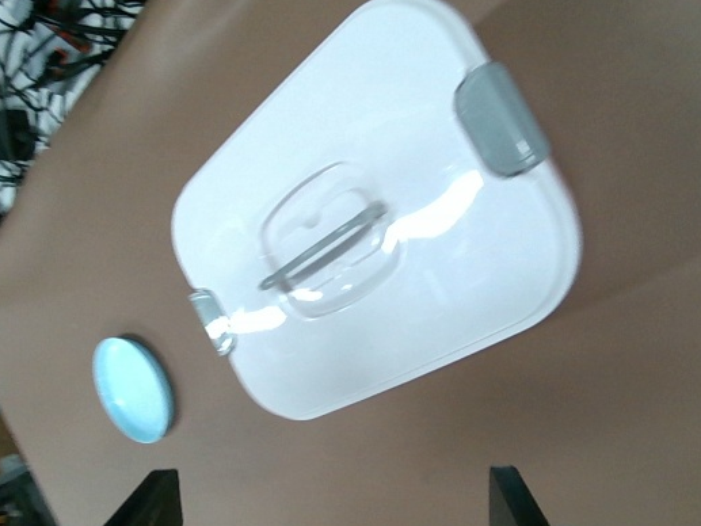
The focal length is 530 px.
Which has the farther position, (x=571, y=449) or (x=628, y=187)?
(x=571, y=449)

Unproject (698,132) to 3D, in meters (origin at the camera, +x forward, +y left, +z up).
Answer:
(0.382, -0.259, 0.097)

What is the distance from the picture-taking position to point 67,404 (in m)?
1.051

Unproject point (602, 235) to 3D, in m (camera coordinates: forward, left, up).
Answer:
(0.434, -0.212, 0.023)

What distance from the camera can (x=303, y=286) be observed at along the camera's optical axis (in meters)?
0.426

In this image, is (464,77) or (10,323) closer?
(464,77)

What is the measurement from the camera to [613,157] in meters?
0.417

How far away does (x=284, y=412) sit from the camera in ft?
1.537

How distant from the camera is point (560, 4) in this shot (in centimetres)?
41.8

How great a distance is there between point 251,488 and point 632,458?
0.542 metres

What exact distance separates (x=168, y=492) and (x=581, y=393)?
1.392ft

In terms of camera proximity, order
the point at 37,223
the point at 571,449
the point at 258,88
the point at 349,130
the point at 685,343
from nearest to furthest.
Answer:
1. the point at 349,130
2. the point at 685,343
3. the point at 571,449
4. the point at 258,88
5. the point at 37,223

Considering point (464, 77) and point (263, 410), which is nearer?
point (464, 77)

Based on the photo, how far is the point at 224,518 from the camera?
83.3 centimetres

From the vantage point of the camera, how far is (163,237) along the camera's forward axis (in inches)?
30.10

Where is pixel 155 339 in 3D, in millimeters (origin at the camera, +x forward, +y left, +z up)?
(831, 307, -121)

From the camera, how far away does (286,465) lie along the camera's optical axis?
0.720m

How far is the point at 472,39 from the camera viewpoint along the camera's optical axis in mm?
318

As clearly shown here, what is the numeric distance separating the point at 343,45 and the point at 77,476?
110.6cm

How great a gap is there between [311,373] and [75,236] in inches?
25.20

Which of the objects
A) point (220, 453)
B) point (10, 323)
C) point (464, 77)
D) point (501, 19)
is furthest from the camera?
point (10, 323)

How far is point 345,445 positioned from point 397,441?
82 mm

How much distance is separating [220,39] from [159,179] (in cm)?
21.6
